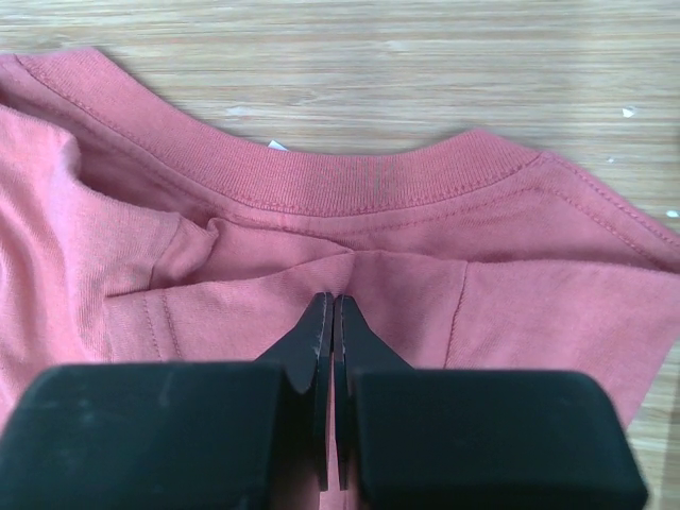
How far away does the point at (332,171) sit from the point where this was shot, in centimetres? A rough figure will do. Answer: I'd estimate 15 cm.
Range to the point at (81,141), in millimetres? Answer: Around 162 mm.
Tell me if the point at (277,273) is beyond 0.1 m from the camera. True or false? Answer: true
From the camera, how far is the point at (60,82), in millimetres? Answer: Its depth is about 158 mm.
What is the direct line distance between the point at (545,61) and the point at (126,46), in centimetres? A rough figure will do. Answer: roughly 15 cm
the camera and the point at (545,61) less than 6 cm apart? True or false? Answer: false
